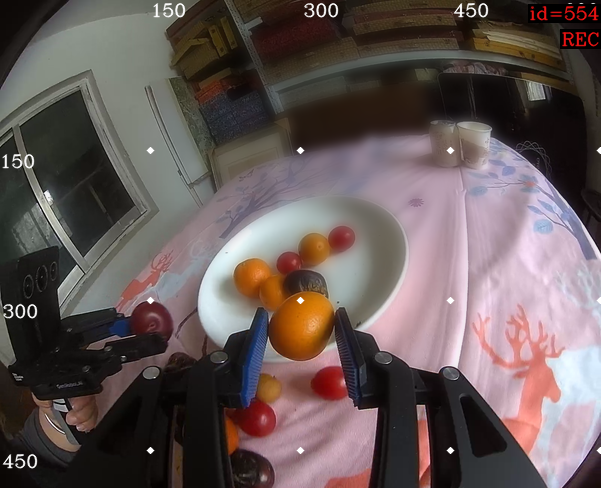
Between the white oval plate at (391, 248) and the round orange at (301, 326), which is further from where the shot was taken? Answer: The white oval plate
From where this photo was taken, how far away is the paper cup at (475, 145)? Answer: ~0.302 m
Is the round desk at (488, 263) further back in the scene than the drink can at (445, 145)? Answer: No
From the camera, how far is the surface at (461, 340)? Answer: ~0.153 m
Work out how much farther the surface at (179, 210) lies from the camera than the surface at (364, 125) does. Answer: ~0.328 m
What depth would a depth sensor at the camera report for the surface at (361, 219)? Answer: ~0.300 m
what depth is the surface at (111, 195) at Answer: ~1.039 m
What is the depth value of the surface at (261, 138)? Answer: ~1.264 m
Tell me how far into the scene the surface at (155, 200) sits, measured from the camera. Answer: ~1.218 m
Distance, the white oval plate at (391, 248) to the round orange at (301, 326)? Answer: ~0.168 m
